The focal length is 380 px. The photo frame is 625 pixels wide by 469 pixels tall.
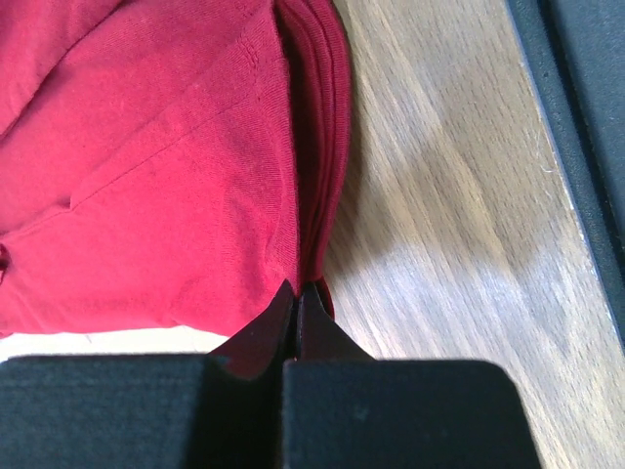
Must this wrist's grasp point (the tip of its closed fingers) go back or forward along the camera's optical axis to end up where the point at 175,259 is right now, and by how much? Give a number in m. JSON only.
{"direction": "forward", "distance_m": 0.074}

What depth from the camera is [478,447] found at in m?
0.029

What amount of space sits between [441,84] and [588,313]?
92 mm

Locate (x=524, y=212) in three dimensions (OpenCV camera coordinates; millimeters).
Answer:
(70, -9, 126)

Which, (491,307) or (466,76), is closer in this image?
(466,76)

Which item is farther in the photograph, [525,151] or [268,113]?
[268,113]

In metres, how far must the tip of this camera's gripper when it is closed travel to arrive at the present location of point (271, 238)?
0.029

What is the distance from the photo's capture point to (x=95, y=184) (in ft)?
0.752

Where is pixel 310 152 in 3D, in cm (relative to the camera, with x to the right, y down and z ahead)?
(-0.2, -3.3, 14.8)

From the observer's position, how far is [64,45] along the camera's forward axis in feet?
0.609

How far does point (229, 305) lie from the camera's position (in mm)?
200

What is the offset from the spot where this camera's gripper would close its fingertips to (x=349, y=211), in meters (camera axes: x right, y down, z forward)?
(0.021, -0.030, 0.010)

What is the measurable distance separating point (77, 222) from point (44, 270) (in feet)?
0.344

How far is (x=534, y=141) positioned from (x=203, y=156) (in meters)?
0.134

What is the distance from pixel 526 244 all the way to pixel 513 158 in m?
0.030

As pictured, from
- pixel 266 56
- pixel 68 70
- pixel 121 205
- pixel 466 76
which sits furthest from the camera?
pixel 121 205

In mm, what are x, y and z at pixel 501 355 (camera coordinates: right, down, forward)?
(75, 47, 152)

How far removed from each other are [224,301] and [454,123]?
14.1 centimetres

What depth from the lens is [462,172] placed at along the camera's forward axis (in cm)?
13.1

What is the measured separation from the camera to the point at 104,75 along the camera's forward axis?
190 mm

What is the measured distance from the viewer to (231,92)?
0.157 metres

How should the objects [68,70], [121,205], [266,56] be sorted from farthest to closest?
[121,205], [68,70], [266,56]

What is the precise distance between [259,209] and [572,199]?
0.118m

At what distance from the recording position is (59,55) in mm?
191

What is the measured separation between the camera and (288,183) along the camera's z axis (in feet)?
0.492

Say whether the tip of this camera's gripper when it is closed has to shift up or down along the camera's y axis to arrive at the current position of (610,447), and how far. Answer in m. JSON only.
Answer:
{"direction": "down", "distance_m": 0.062}

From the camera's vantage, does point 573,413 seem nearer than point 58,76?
Yes
